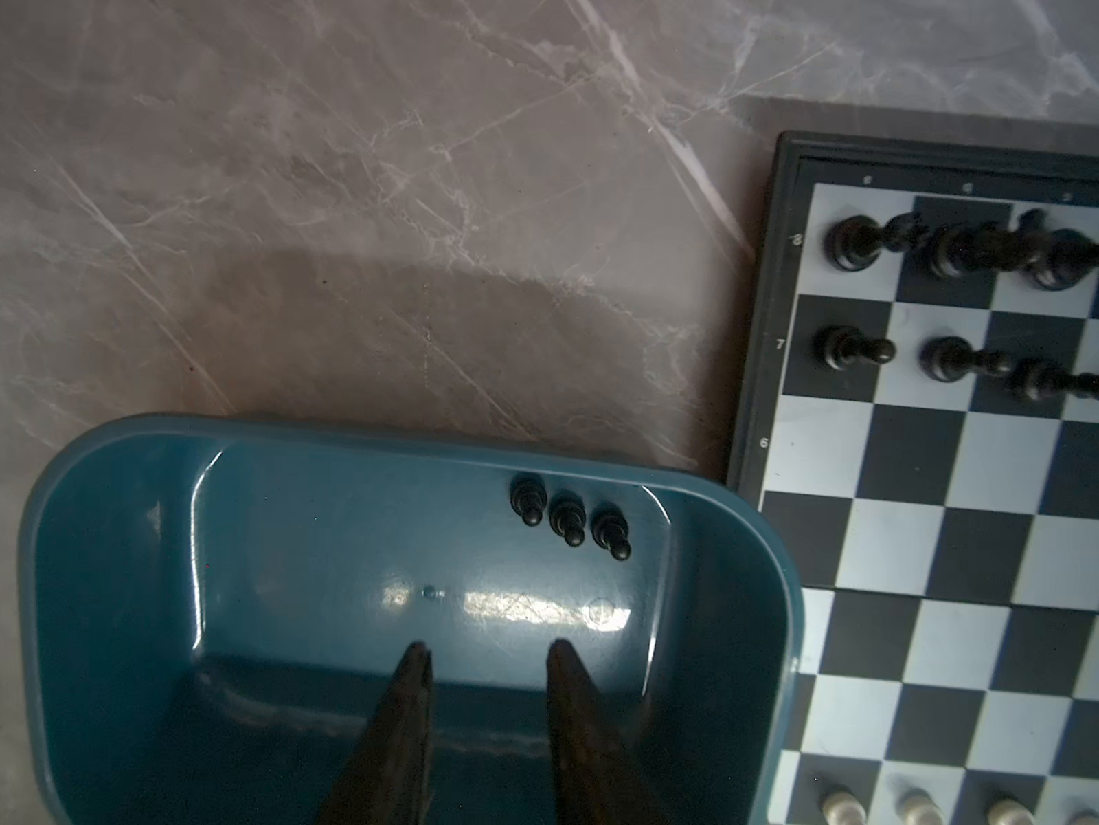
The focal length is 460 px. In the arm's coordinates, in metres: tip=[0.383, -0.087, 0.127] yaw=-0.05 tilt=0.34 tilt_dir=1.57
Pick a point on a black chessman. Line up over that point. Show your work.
Black chessman: at (843, 348)
Going straight down, the gripper lands at: (490, 497)
Offset right in the picture: about 0.127 m
Offset up in the picture: about 0.059 m
Picture right, in the arm's axes = (cos(yaw), sin(yaw)) = (cos(-0.05), sin(-0.05)) = (0.999, -0.050)
Picture up, in the arm's axes = (-sin(yaw), cos(yaw)) = (0.050, 0.999)
Move = offset right * picture right + offset up * picture up = 0.127 * (0.999, -0.050) + 0.059 * (0.050, 0.999) = (0.130, 0.053) m
Goal = tip + move = (0.383, -0.087) + (0.130, 0.053) = (0.513, -0.034) m
Distance to move = sqrt(0.130^2 + 0.053^2) = 0.140 m
Lined up to begin with (within 0.02 m)? 0.140 >= 0.02, so no
